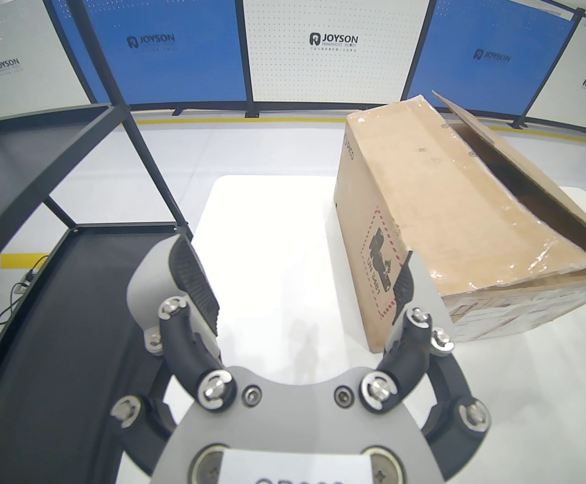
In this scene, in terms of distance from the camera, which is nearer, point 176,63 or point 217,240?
point 217,240

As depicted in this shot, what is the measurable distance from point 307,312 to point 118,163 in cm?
197.6

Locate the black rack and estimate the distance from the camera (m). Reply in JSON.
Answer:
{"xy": [69, 298], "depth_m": 0.528}

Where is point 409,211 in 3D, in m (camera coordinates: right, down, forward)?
(0.104, -0.029, 0.202)

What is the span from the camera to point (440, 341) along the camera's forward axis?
76mm

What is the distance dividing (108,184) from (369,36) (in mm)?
2297

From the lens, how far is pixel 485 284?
15.6cm

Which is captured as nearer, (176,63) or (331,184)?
(331,184)

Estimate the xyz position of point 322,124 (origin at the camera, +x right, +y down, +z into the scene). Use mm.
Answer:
(229, -1103, 2025)

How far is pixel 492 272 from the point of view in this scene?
159mm

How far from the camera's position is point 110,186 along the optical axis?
4.596ft

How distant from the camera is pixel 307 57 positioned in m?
1.812

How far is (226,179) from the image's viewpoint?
497mm

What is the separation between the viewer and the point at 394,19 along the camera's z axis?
1609 millimetres

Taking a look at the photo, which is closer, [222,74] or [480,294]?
[480,294]

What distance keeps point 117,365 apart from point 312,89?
93.25 inches

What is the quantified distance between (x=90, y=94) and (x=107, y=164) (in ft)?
2.980

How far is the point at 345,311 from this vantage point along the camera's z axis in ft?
1.034
